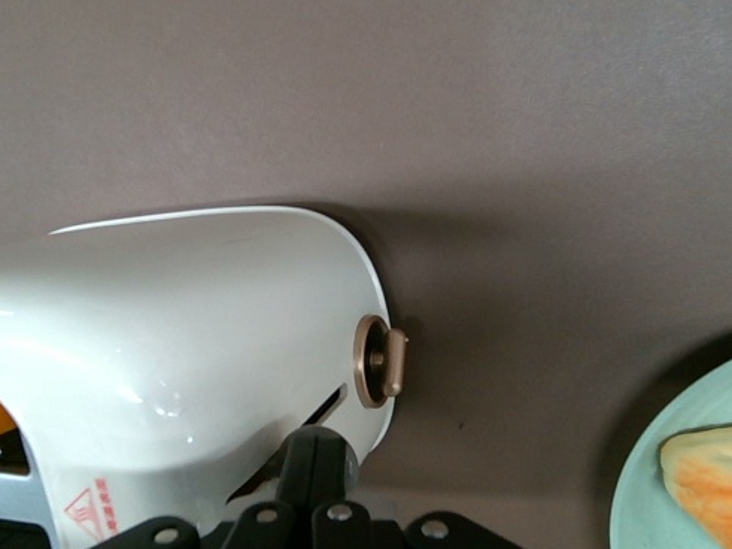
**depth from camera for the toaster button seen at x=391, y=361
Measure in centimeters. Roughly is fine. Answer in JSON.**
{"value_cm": 25}

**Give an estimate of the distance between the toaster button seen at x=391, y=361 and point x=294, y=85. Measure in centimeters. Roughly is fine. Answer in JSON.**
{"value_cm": 14}

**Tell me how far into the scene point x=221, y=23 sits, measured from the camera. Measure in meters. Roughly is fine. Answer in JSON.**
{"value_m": 0.28}

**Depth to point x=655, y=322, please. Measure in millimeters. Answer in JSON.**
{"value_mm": 247}

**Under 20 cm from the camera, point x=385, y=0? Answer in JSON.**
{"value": false}

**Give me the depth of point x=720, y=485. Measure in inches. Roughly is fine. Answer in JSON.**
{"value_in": 9}

